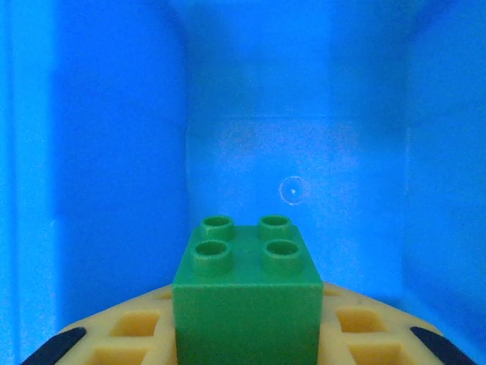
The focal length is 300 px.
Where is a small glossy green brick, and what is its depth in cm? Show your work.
Pixel: (247, 288)
Edge pixels: (172, 290), (322, 290)
Apparent size = 322 − 172 = 150 px
True size ≈ 3.1 cm
Distance = focal length × true size / apparent size = 300 × 3.1 / 150 = 6.2 cm
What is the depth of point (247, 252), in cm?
7.5
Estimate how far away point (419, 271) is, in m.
0.15
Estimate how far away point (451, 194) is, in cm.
13.0
